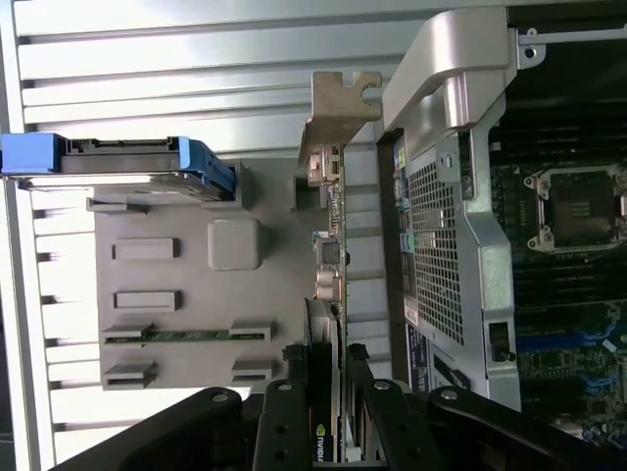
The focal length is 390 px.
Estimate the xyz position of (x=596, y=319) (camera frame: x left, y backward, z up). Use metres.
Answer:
(-0.257, -0.345, -0.072)

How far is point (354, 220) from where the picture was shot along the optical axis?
1.179 ft

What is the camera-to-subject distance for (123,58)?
0.35 m

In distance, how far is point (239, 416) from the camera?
0.10 m

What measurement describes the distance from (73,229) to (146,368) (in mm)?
146

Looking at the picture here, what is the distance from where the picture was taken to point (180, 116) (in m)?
0.36

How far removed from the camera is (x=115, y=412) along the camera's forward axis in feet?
1.18

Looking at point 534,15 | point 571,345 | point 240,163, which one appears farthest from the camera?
point 571,345

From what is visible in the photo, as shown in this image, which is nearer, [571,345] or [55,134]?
[55,134]

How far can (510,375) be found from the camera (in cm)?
19.3

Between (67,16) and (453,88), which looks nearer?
(453,88)

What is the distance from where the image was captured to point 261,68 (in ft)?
1.17

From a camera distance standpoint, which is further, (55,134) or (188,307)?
(188,307)

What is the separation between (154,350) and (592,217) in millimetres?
414

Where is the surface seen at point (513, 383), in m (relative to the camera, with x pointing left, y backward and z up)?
(-0.102, -0.193, -0.072)

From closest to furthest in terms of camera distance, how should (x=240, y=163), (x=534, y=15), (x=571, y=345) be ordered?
1. (x=534, y=15)
2. (x=240, y=163)
3. (x=571, y=345)

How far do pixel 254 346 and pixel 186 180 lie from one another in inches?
7.51

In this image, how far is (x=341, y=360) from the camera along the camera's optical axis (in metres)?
0.14

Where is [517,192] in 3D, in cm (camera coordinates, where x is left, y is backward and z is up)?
(-18.3, -34.2, 4.2)

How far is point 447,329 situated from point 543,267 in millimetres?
160

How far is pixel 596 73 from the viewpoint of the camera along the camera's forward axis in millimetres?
250

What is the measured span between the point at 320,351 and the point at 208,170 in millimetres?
133

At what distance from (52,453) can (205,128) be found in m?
0.34
